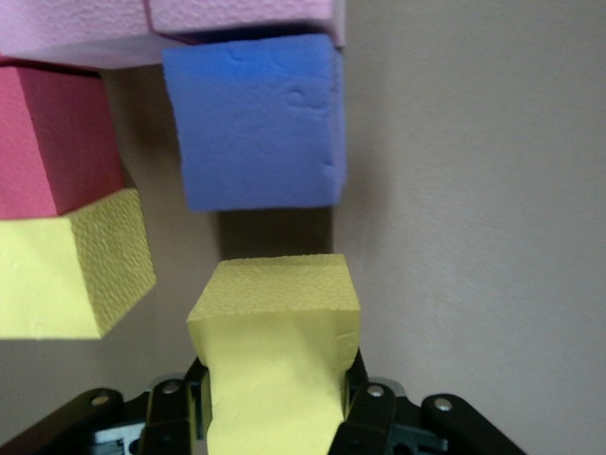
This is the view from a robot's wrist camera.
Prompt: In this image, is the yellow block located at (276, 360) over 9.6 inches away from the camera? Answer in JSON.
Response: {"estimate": false}

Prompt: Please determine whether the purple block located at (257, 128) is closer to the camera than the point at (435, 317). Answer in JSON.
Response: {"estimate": true}

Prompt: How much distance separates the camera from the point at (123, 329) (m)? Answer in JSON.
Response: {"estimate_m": 0.240}

